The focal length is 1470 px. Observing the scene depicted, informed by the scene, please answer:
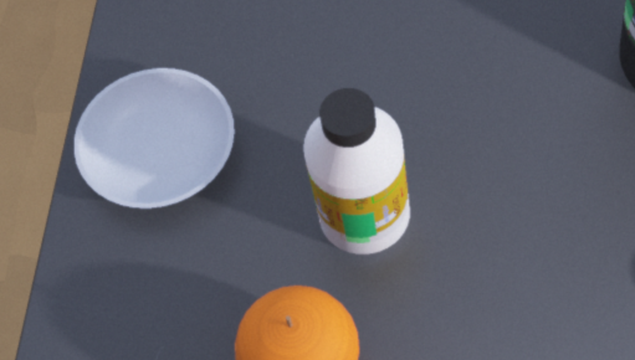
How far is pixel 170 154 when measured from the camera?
3.019ft

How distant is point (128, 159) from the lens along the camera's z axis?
0.922 metres

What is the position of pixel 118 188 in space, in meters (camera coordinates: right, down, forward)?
(-0.122, 0.005, 0.908)

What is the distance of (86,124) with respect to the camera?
923 mm

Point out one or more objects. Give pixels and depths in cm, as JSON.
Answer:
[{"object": "bowl", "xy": [154, 138], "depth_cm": 92.7}, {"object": "bottle", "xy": [357, 173], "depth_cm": 80.1}]

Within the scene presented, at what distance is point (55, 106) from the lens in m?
1.730

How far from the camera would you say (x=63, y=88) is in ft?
5.709

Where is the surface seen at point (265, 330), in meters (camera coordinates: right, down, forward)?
(-0.028, 0.081, 0.794)

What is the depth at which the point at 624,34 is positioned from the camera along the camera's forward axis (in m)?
0.895

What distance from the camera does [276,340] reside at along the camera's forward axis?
790 mm

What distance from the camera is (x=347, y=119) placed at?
2.574ft
